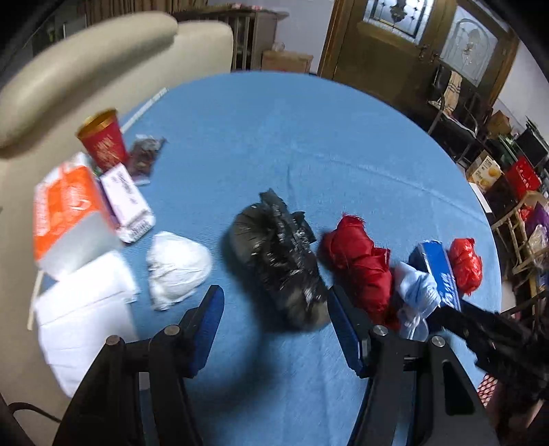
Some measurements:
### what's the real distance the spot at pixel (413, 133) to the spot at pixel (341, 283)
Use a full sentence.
The vector from the spot at pixel (413, 133) to the spot at pixel (341, 283) has a length of 47.5 centimetres.

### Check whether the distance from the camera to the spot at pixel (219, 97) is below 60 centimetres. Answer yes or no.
Yes

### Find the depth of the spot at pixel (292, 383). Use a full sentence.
Measured from the camera, the spot at pixel (292, 383) is 14.4 centimetres away.

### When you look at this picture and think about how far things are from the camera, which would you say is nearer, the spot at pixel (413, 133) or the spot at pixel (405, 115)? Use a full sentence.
For the spot at pixel (413, 133) versus the spot at pixel (405, 115), closer to the camera is the spot at pixel (413, 133).

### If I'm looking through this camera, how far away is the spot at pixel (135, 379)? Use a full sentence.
The spot at pixel (135, 379) appears at a camera distance of 5.3 centimetres.

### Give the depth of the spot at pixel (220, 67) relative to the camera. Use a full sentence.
The distance from the camera to the spot at pixel (220, 67) is 57.1 centimetres.

